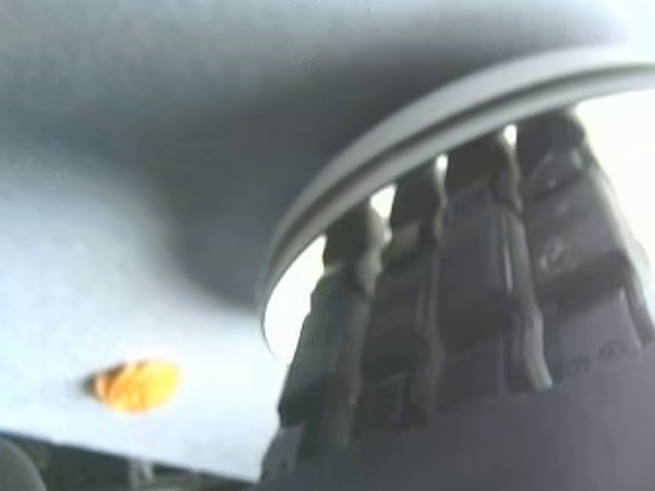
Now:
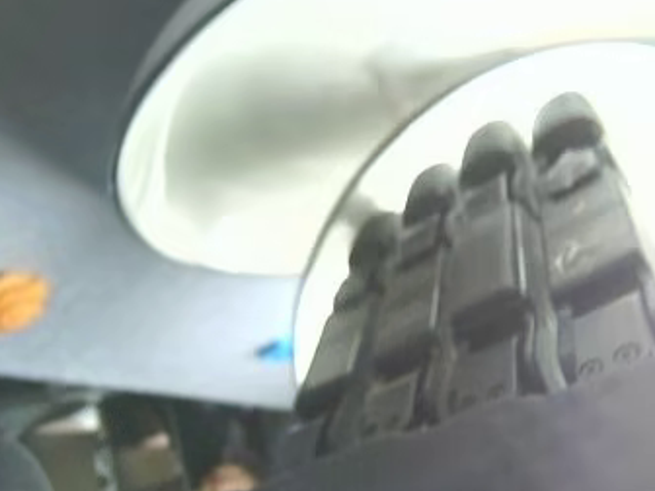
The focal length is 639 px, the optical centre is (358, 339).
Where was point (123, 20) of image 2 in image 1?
[275, 180]
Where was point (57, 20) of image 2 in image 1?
[232, 182]
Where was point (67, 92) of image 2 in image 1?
[228, 228]
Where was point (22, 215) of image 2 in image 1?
[175, 316]
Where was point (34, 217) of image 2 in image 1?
[183, 318]
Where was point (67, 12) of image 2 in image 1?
[239, 177]
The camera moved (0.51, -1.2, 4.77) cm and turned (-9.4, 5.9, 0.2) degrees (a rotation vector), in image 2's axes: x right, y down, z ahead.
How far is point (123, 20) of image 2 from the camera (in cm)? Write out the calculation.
Same point in image 1: (275, 180)
Lens distortion: small
With the camera's turn undone = (275, 180) rotated by (9.4, -5.9, -0.2) degrees = (199, 59)
Shift in x = 199 - 123 = 76 px
Pixels from centre = 199 - 358 = -159 px
Depth = (focal length · move right - pixels from centre · move ahead) / shift = (639 · 0.51 - (-159) · 4.77) / 76 = (325.89 - (-758.43)) / 76 = 1084.32 / 76 = 14.3 cm
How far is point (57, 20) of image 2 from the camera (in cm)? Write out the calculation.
Same point in image 1: (232, 182)
Lens distortion: small
With the camera's turn undone = (232, 182) rotated by (9.4, -5.9, -0.2) degrees = (152, 59)
Shift in x = 152 - 57 = 95 px
Pixels from centre = 152 - 358 = -206 px
Depth = (focal length · move right - pixels from centre · move ahead) / shift = (639 · 0.51 - (-206) · 4.77) / 95 = (325.89 - (-982.62)) / 95 = 1308.51 / 95 = 13.8 cm
